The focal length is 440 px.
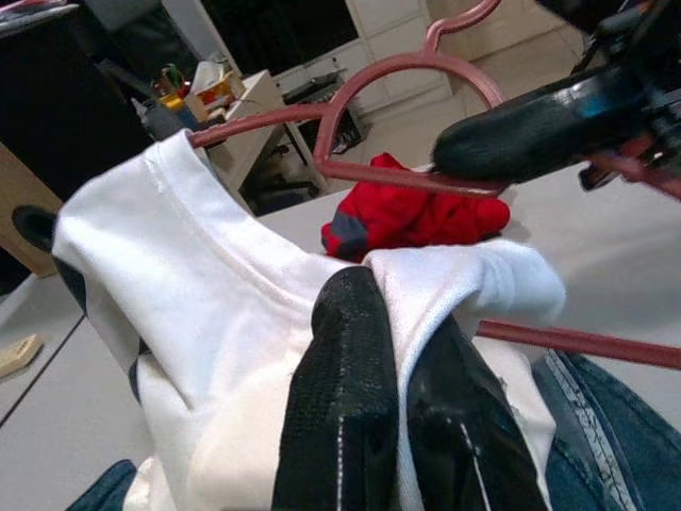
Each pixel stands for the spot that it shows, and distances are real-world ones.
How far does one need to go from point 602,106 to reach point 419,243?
21.3 centimetres

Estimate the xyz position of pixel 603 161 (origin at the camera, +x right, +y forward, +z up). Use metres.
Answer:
(0.105, 0.173, 0.038)

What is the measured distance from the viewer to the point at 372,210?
373mm

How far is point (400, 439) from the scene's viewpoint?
6.0 centimetres

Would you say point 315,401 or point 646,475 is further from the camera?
point 646,475

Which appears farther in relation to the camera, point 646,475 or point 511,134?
point 646,475

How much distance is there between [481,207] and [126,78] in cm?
96.1

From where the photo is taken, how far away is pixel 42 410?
0.507m

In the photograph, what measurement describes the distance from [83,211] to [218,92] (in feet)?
3.695

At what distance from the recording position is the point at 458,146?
0.552 feet

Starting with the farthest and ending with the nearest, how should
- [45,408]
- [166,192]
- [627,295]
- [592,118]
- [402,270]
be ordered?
[45,408] → [627,295] → [166,192] → [592,118] → [402,270]

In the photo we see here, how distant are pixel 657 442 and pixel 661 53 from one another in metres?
0.186

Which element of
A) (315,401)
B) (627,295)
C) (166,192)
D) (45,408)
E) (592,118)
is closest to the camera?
(315,401)

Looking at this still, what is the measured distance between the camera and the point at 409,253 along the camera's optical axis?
3.47 inches

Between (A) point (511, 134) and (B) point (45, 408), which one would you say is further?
(B) point (45, 408)

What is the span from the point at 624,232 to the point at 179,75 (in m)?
1.084

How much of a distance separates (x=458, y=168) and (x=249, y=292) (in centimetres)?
10.1

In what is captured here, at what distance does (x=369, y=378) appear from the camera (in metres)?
0.060

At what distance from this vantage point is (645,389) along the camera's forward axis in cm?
24.7

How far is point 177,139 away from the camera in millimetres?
202

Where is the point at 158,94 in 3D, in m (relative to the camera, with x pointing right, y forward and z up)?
(-0.452, 1.057, 0.397)

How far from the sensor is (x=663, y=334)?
26.7 centimetres

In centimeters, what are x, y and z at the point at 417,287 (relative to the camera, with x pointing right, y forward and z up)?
(1.3, 7.5, -0.6)
